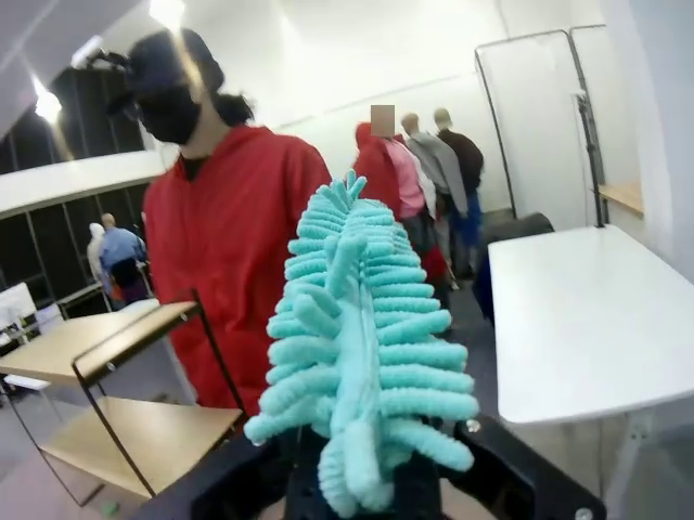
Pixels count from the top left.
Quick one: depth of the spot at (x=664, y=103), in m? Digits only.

0.88

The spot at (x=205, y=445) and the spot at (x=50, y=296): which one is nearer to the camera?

spot at (x=205, y=445)

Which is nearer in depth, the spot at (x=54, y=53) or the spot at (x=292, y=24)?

spot at (x=54, y=53)

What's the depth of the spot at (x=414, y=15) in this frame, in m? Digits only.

4.54

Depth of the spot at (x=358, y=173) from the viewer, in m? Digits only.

2.24

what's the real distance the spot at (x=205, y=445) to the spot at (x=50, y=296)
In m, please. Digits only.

7.70

